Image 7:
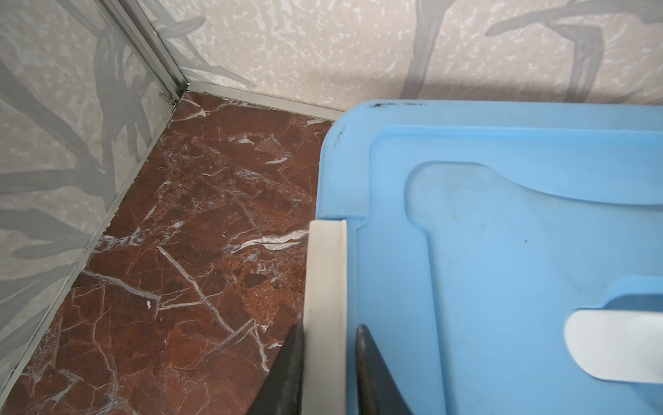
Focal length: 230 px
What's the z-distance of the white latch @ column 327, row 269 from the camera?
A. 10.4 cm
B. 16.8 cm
A
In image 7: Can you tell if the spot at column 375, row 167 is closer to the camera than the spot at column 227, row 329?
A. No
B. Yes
B
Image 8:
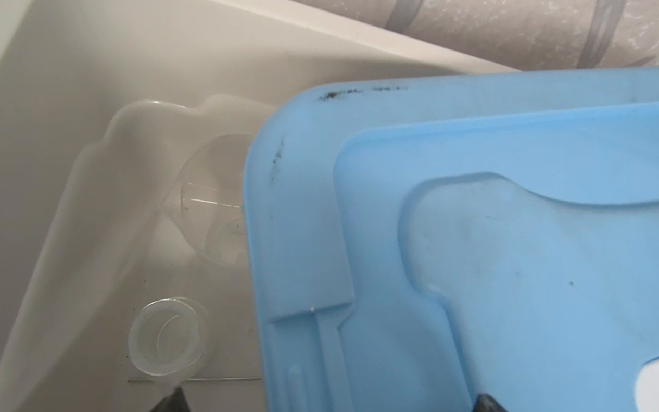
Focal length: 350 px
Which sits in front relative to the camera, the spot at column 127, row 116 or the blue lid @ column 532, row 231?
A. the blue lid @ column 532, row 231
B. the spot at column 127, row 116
A
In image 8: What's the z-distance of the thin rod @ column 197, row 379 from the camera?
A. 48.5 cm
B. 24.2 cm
B
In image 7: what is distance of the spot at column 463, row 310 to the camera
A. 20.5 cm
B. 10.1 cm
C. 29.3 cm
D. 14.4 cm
B
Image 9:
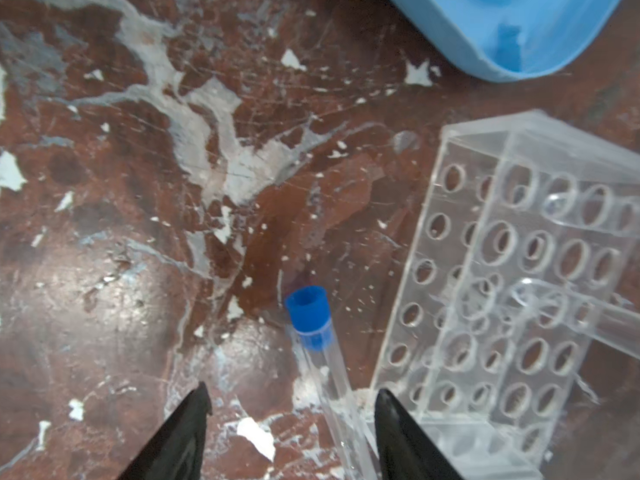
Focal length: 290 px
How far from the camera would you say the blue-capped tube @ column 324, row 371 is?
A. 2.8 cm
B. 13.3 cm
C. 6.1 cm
B
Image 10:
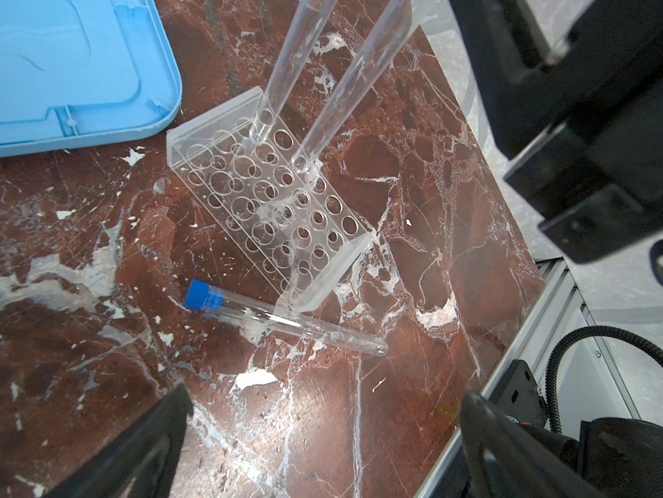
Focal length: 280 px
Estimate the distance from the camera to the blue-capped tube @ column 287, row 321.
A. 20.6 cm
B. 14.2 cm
A
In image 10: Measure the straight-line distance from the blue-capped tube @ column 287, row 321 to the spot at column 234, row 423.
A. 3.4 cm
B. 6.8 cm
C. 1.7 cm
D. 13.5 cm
B
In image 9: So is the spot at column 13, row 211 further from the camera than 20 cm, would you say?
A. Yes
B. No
B
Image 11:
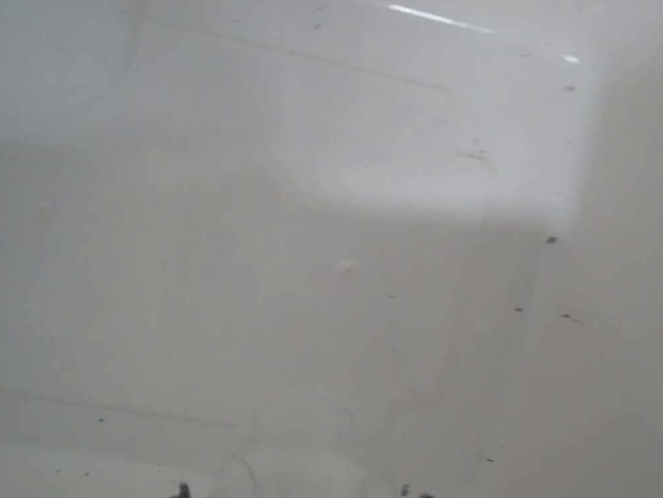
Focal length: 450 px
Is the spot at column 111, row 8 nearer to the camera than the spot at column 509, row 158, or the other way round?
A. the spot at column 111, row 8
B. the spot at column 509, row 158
A
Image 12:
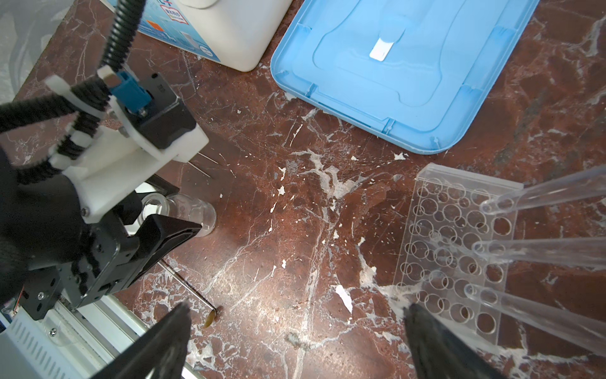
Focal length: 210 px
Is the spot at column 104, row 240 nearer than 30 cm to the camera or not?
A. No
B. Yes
B
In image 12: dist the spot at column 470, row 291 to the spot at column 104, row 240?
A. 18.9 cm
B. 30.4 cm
B
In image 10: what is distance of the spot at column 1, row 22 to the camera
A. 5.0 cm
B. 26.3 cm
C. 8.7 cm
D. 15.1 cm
D
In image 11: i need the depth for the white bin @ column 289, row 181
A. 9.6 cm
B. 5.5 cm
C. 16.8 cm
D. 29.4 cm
C
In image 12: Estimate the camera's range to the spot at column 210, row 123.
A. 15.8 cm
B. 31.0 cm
B
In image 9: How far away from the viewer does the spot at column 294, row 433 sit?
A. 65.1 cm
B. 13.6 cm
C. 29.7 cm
B
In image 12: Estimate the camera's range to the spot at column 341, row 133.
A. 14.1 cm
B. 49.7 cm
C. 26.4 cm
C
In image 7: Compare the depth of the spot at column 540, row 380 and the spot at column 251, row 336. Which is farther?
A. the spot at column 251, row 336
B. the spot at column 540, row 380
A
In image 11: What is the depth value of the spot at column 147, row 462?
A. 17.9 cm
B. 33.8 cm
A
